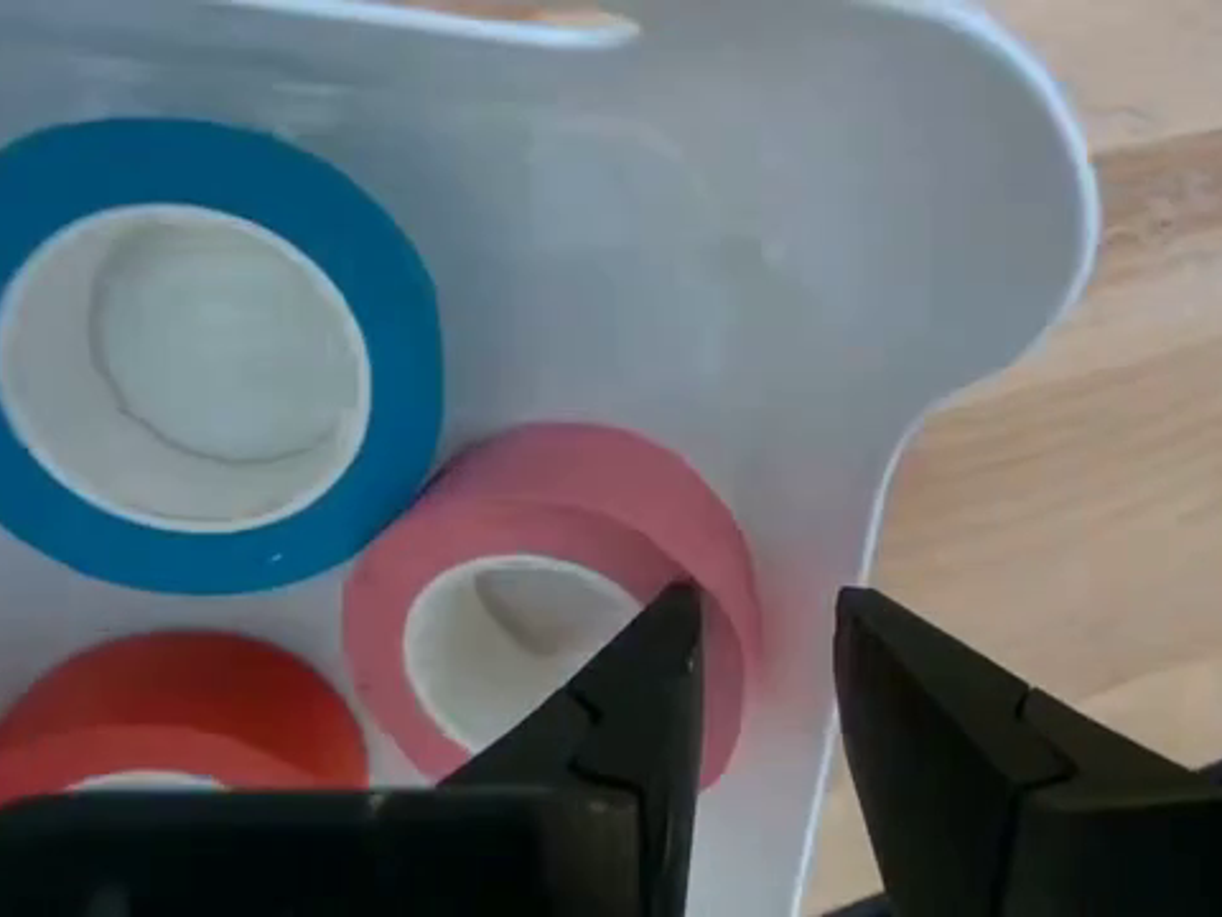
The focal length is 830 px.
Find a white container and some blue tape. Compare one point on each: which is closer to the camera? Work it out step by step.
White container: at (744, 205), depth ≈ 14.4 cm
Blue tape: at (77, 169), depth ≈ 9.9 cm
Compare the depths: 9.9 < 14.4
Closer: blue tape
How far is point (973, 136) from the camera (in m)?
0.152
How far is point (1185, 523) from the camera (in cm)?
20.6
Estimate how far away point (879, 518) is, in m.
0.177
